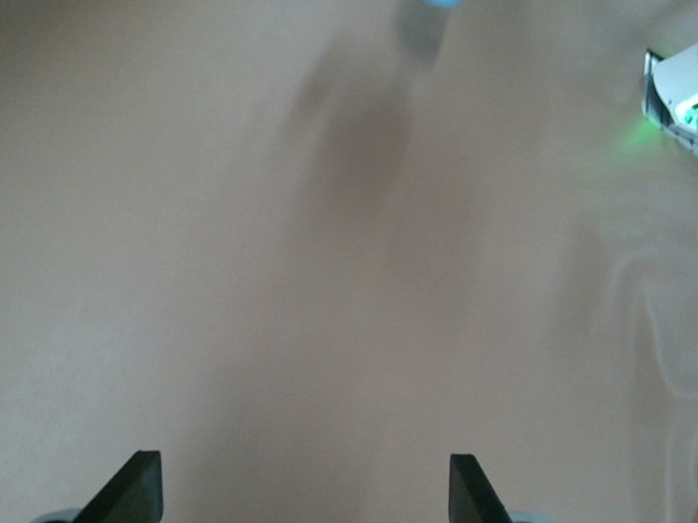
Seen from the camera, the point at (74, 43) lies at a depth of 518 millimetres.
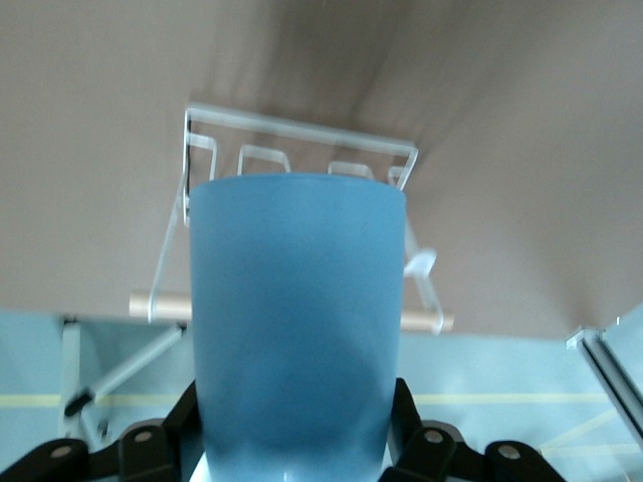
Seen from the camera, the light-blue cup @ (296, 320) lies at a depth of 95 millimetres.
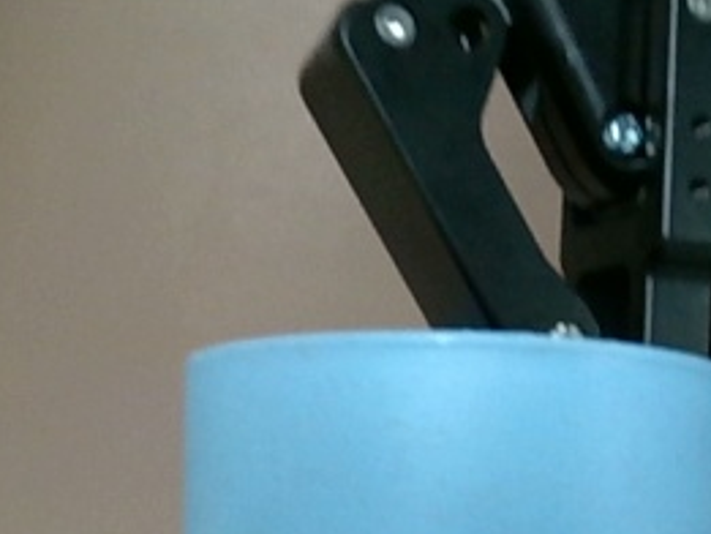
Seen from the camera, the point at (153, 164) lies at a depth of 558 millimetres.
